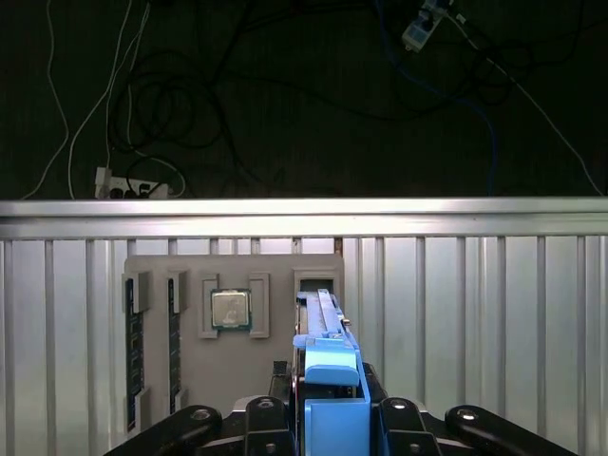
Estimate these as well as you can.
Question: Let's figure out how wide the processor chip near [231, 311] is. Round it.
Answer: That'd be about 3 cm.

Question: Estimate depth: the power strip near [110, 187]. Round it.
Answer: I'd estimate 118 cm.

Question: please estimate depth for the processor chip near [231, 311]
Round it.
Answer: 34 cm.

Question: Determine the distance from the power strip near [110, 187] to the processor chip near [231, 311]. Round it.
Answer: About 103 cm apart.

